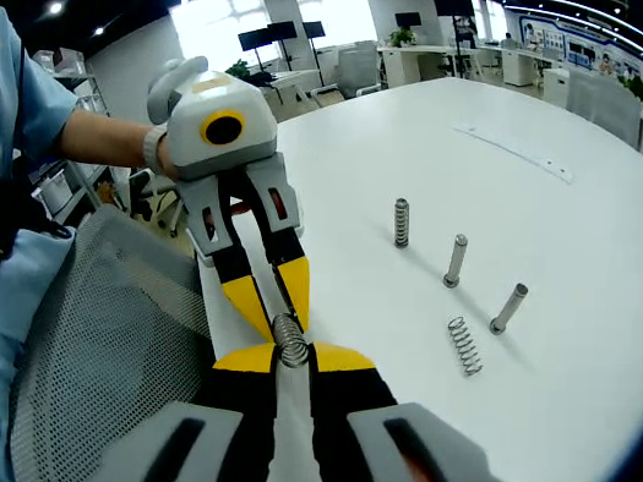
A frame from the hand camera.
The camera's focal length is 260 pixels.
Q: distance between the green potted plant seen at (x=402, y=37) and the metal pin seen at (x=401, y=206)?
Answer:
around 431.9 cm
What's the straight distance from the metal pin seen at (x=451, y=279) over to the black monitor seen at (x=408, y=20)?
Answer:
around 581.5 cm
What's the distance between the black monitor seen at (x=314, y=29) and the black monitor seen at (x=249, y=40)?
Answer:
around 120.3 cm
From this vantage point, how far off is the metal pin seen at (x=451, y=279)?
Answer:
around 21.4 cm
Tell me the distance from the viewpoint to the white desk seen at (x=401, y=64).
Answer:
around 290.3 cm
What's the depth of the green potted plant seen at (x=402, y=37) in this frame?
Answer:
around 302.7 cm
